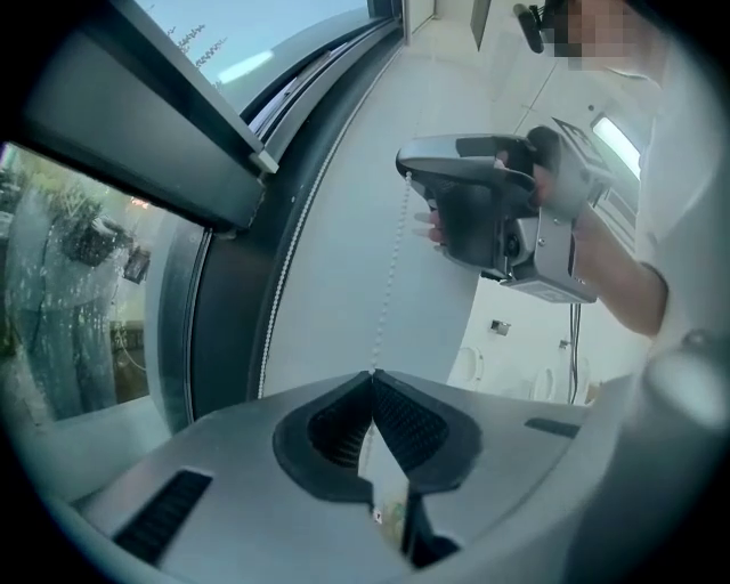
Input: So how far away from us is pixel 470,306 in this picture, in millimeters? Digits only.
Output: 182
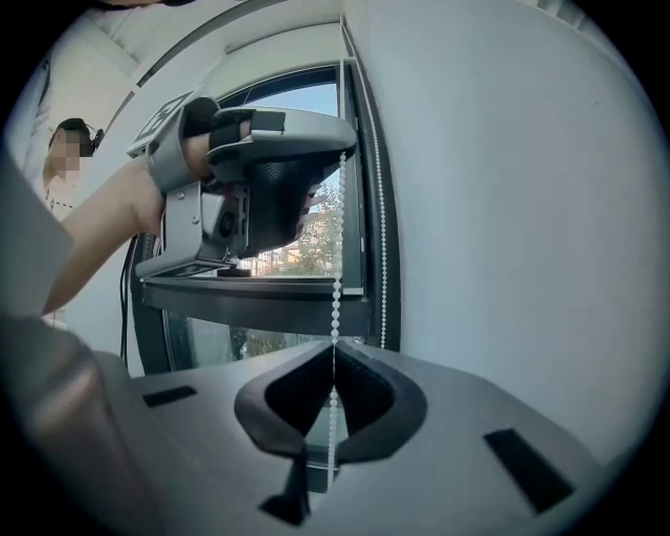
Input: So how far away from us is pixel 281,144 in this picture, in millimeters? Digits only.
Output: 86
